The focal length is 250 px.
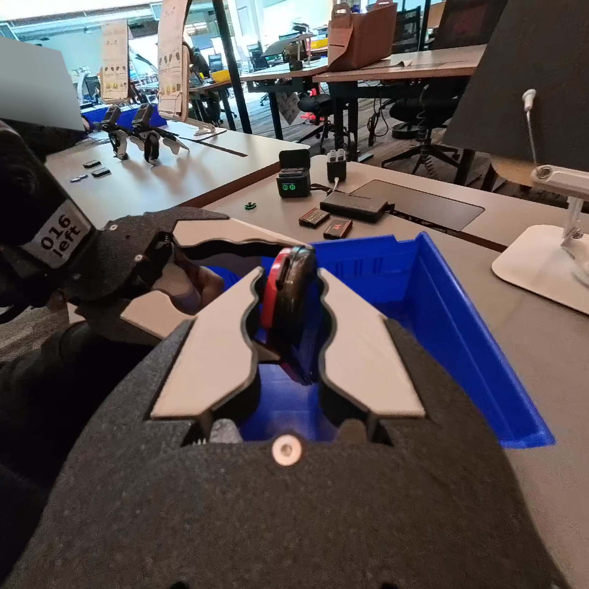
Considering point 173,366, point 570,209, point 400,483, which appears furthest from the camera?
point 570,209

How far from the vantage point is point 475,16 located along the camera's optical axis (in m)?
1.655

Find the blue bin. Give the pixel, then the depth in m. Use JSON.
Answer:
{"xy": [452, 318], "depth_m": 0.224}

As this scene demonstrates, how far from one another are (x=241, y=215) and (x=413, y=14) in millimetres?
3996

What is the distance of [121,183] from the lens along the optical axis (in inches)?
32.74

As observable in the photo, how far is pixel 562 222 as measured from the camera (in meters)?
0.403

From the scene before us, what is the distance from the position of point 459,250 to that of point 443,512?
1.444 ft

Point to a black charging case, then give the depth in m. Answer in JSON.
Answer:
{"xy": [293, 180], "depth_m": 0.576}

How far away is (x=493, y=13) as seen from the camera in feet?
5.210

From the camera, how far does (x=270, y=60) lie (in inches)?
180.03

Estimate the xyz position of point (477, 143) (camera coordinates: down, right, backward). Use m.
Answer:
(-0.187, 0.227, -0.307)

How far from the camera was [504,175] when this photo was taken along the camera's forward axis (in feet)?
0.964

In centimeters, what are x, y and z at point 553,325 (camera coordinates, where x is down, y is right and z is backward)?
(3.6, 30.0, -28.6)

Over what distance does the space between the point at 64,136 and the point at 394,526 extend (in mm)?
2303

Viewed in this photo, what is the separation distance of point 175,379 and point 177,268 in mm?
137

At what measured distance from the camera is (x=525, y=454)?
0.693ft

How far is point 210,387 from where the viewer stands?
69mm

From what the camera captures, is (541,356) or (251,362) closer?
(251,362)

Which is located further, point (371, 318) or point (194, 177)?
point (194, 177)
